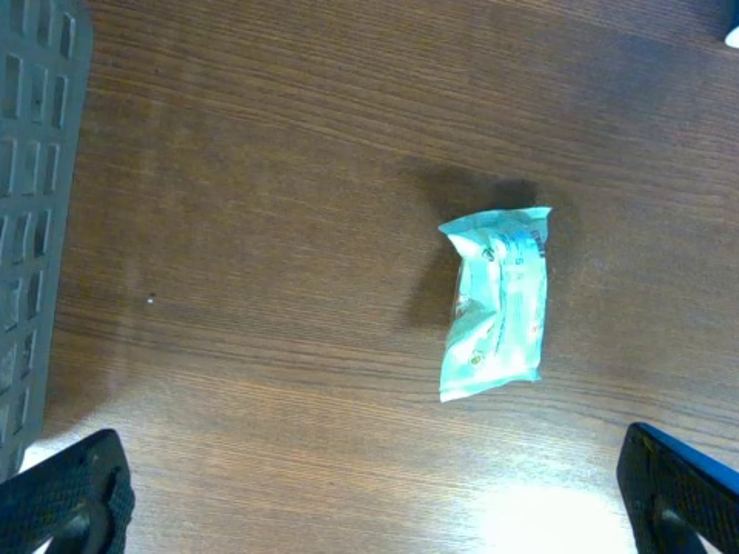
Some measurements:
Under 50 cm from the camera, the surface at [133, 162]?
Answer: yes
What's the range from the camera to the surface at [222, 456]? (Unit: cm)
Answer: 36.6 cm
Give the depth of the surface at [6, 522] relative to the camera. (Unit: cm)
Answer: 6.8 cm
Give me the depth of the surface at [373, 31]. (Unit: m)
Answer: 0.319 m
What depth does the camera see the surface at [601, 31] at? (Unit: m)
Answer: 0.323 m
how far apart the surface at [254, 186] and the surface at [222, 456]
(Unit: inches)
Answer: 7.7 in
